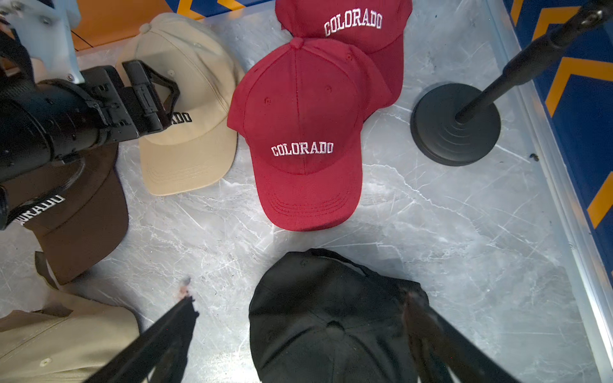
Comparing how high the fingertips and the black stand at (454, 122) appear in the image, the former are lower.
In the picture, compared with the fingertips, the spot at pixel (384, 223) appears higher.
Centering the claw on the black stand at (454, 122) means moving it 8.4 inches right and 1.2 inches up.
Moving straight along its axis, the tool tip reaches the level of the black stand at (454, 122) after 9.6 inches.
